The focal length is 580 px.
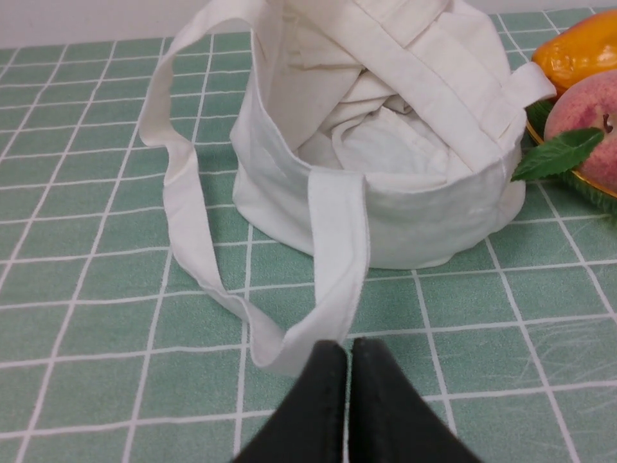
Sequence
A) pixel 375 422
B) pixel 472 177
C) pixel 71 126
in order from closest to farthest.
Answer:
1. pixel 375 422
2. pixel 472 177
3. pixel 71 126

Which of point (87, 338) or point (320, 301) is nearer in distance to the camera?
point (320, 301)

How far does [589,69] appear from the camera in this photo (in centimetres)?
37.0

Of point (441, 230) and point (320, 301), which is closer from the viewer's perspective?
point (320, 301)

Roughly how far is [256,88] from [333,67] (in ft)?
0.50

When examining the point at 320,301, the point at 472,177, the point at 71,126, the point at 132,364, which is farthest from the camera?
the point at 71,126

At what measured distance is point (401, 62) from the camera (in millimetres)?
413

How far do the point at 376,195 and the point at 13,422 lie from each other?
0.634ft

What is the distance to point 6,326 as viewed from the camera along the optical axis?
0.31 meters

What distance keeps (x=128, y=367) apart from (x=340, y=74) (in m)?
0.26

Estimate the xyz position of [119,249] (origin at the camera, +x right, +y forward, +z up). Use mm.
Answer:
(-113, 355, -11)

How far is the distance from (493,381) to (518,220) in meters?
0.12

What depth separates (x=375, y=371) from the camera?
98 mm

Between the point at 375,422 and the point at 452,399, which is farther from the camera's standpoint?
the point at 452,399

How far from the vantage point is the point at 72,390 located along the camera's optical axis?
0.922ft

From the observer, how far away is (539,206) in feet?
1.19

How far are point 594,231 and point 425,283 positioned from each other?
4.46 inches

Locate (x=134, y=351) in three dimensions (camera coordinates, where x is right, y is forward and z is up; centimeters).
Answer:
(-8.7, 29.6, -6.0)

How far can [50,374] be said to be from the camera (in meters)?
0.29

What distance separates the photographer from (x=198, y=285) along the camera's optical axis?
1.080ft

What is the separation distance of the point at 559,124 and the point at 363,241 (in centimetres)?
18.1

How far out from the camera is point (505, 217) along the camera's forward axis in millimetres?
300

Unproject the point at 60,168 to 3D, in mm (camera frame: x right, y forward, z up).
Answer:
(-176, 424, 44)
